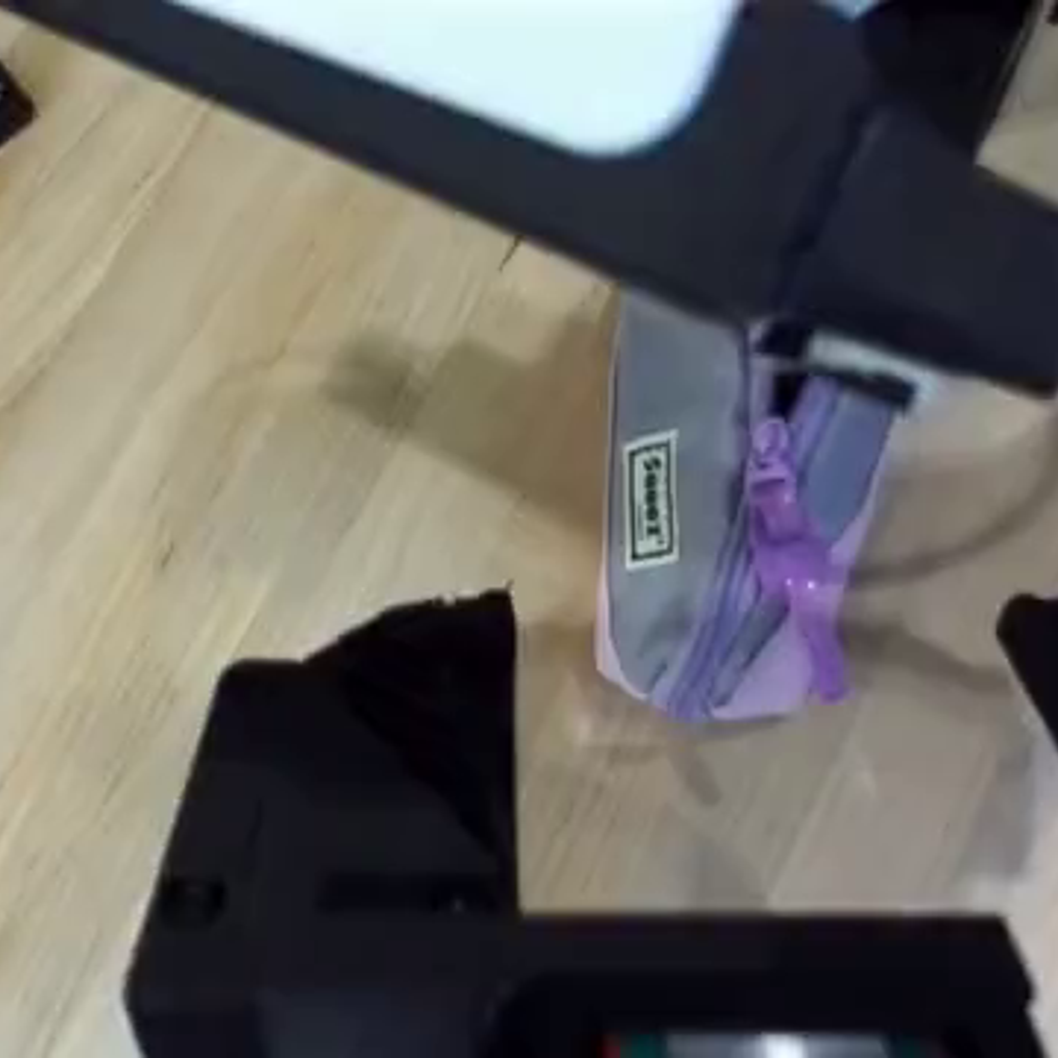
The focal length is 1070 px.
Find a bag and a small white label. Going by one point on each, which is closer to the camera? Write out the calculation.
Bag: pixel (745, 436), depth ≈ 28.2 cm
Small white label: pixel (653, 548), depth ≈ 31.1 cm
Compare the depths: 28.2 < 31.1
Closer to the camera: bag
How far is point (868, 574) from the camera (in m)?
0.360
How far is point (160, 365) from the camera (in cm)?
40.3
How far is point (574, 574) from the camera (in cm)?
37.1
